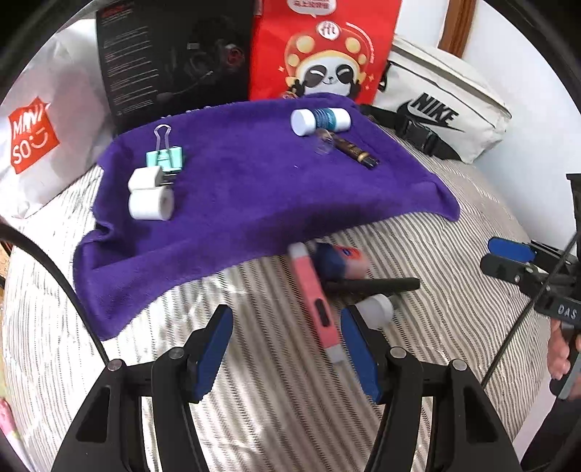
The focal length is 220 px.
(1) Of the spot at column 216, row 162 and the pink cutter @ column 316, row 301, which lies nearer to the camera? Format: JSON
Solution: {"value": "pink cutter @ column 316, row 301"}
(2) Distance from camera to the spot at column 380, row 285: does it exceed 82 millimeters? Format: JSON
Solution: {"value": true}
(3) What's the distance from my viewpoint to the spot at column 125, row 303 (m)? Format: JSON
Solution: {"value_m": 0.124}
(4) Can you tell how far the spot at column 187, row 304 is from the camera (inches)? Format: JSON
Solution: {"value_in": 5.7}
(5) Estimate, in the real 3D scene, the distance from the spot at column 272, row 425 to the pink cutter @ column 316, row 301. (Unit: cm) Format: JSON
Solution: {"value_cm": 8.8}
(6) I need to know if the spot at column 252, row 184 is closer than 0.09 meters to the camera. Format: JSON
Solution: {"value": false}
